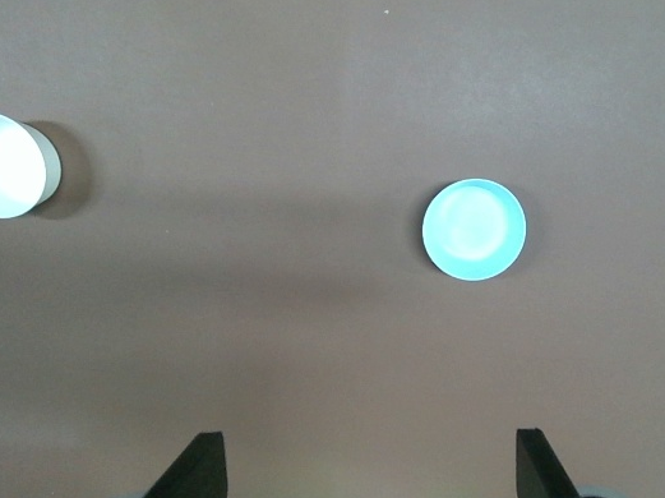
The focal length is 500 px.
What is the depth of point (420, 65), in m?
0.570
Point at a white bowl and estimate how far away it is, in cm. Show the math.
Location: (10, 165)
Opposite edges: (27, 125), (27, 212)
Size in pixels = 212 - 125 = 87 px
Physical size ≈ 9.9 cm
Distance from the camera = focal length * physical size / size in pixels = 500 * 9.9 / 87 = 56.9 cm
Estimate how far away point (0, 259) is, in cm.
63.7
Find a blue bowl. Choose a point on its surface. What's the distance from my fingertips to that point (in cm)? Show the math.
Where the fingertips would meet: at (371, 438), depth ≈ 16.4 cm
Blue bowl: at (474, 227), depth ≈ 60.7 cm
Forward = object depth - fingertip depth = 60.7 - 16.4 = 44.3 cm
Right of the fingertips ≈ 9.7 cm
Down from the fingertips ≈ -9.7 cm
Total distance = sqrt(forward^2 + right^2 + down^2) = sqrt(44.3^2 + 9.7^2 + (-9.7)^2) = 46.4 cm
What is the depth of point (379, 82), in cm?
57.5
